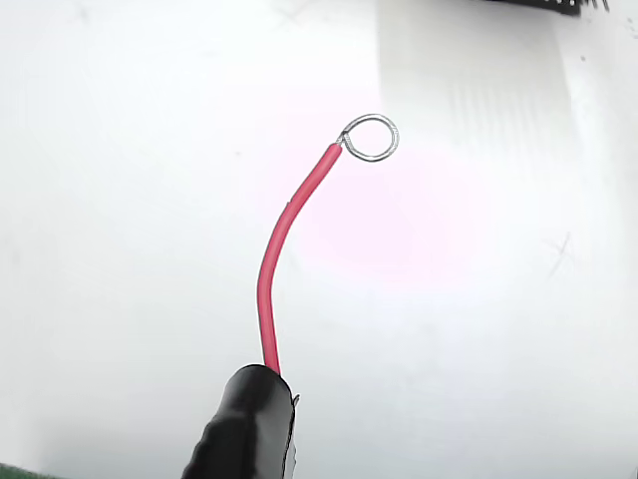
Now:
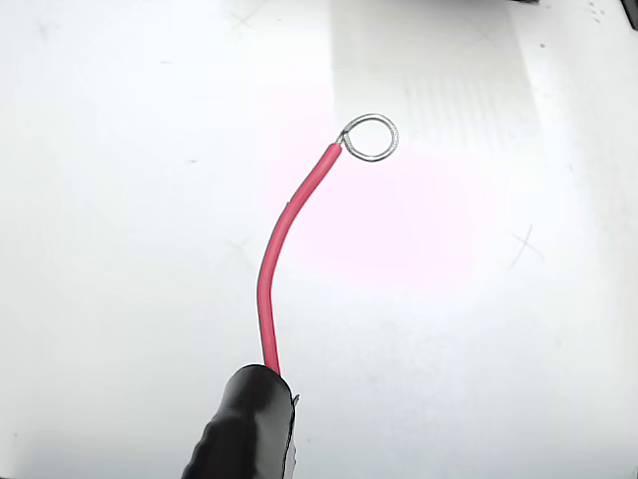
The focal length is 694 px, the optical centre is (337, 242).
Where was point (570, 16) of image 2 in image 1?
[610, 31]
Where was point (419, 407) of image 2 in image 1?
[443, 409]
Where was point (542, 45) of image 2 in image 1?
[583, 58]
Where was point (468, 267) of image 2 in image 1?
[499, 273]
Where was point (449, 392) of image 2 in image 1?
[473, 396]
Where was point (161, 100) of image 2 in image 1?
[203, 88]
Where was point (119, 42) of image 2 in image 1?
[162, 28]
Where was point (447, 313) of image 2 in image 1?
[476, 317]
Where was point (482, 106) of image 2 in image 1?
[521, 115]
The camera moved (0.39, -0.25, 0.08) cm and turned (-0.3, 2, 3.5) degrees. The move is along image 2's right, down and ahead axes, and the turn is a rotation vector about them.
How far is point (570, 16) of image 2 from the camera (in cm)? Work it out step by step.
Same point in image 1: (610, 31)
Lens distortion: too large to triangulate
Depth by eye ≈ 31.2 cm
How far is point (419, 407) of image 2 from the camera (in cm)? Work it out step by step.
Same point in image 1: (443, 409)
Lens distortion: too large to triangulate
Depth by eye ≈ 22.7 cm
